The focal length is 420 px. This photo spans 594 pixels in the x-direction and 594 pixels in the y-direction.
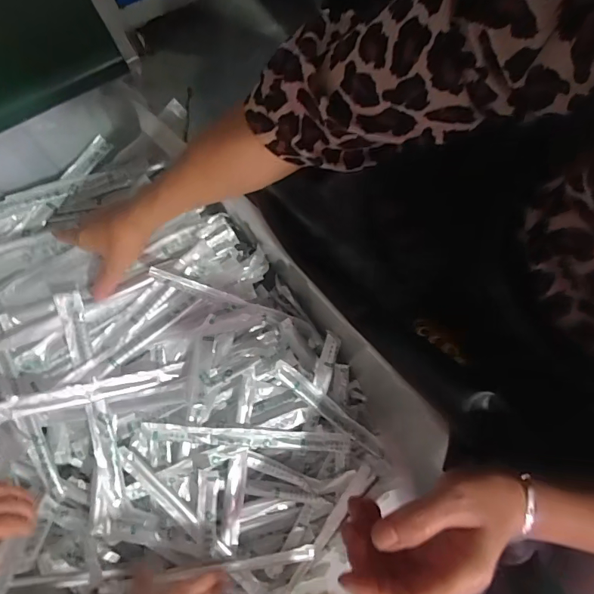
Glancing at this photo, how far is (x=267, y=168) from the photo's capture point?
1.370ft

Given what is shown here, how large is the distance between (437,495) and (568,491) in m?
0.118

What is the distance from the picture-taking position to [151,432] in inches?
21.78

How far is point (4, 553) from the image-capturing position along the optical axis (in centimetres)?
44.5

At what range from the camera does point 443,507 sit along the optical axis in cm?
27.0

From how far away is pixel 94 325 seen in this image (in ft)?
1.767

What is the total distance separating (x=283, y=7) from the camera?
41.12 inches

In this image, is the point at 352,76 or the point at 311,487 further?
the point at 311,487

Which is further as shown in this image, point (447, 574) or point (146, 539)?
point (146, 539)

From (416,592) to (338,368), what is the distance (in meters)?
0.392

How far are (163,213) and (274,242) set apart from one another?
0.395ft

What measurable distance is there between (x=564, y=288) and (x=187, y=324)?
43.0 centimetres

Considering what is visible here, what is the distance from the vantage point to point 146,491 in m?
0.553

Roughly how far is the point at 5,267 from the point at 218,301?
0.284 m

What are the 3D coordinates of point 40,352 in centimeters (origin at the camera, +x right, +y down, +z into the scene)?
(-31.9, 6.9, 52.6)

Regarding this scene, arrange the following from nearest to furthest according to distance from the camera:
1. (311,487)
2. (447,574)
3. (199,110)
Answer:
(447,574), (311,487), (199,110)

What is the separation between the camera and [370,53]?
267mm

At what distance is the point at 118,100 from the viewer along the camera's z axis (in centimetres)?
56.6

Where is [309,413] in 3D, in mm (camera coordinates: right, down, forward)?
(18, 165, 600)

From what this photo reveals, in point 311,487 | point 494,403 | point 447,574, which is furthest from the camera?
point 311,487

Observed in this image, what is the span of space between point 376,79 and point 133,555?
65.3 cm

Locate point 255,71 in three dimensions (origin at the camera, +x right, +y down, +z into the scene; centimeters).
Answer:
(-10.2, -56.0, 105.0)

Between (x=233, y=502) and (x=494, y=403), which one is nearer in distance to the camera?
(x=494, y=403)
